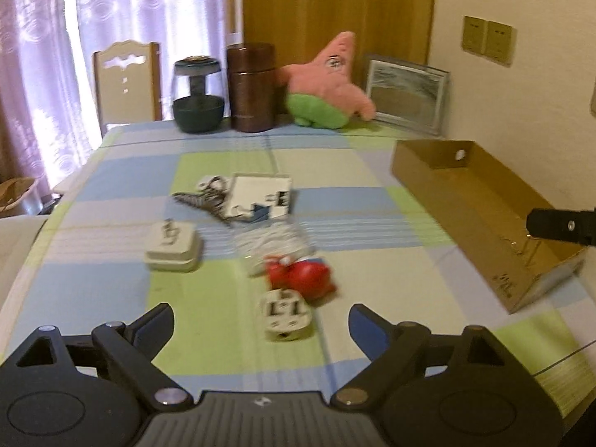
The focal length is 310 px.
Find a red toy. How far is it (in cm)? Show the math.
Position in the image: (308, 276)
Edge pixels: (268, 278), (330, 280)
Apparent size = sqrt((330 - 268)**2 + (280 - 278)**2) = 62 px
True size ~ 6.2 cm
Distance = focal length * true size / apparent size = 310 * 6.2 / 62 = 31.0 cm
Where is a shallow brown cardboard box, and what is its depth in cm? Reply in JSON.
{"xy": [471, 194], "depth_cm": 46.9}
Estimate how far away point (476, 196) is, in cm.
46.3
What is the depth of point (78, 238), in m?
0.386
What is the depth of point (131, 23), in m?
1.152
